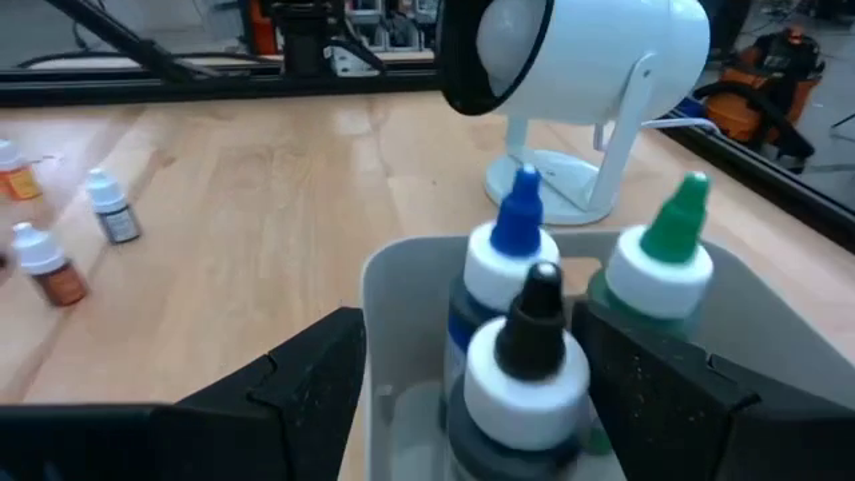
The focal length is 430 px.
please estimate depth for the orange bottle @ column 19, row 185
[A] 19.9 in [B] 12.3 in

B

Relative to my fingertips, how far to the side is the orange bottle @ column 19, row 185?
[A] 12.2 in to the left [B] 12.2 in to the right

A

